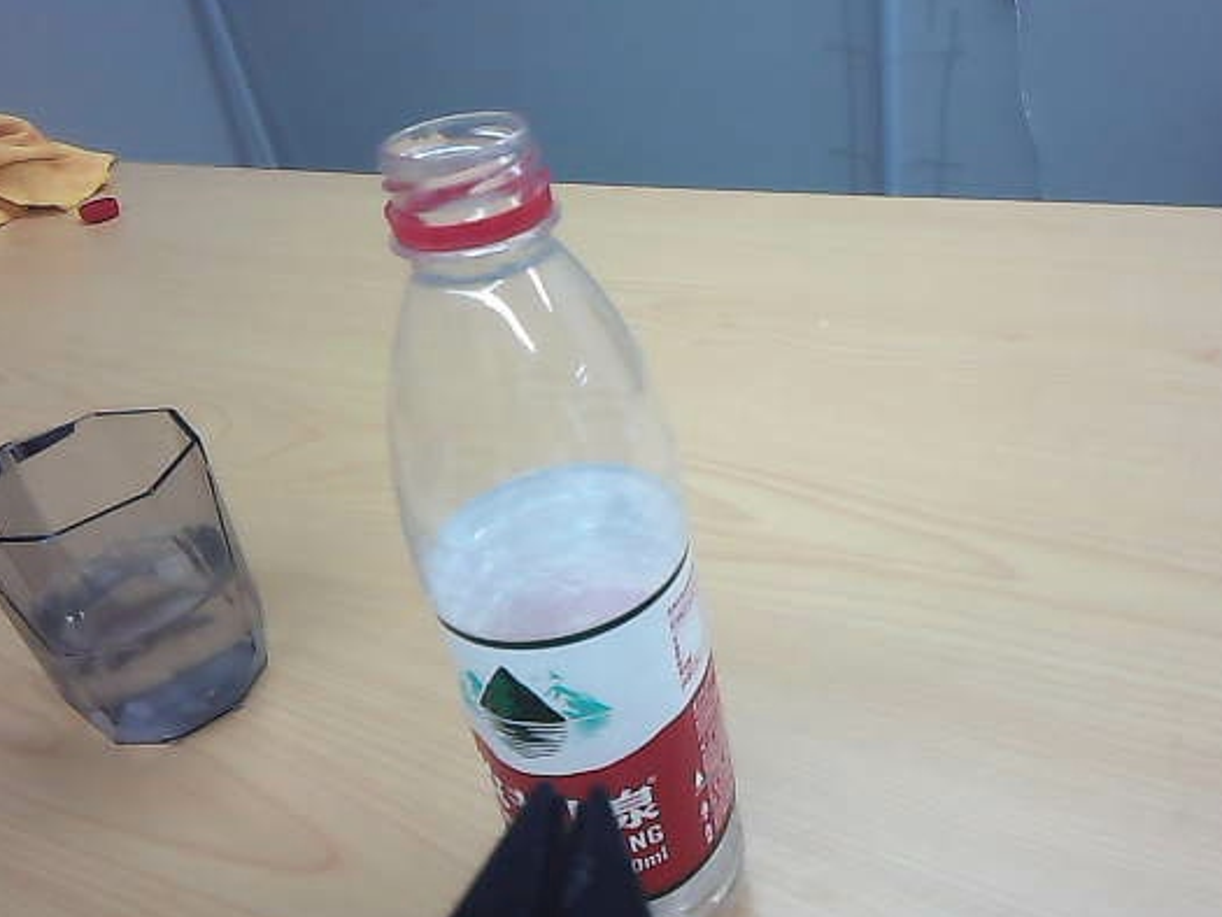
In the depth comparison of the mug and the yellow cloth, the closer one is the mug.
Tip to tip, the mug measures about 12.1 cm.
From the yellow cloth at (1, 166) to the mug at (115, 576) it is 83.7 cm.
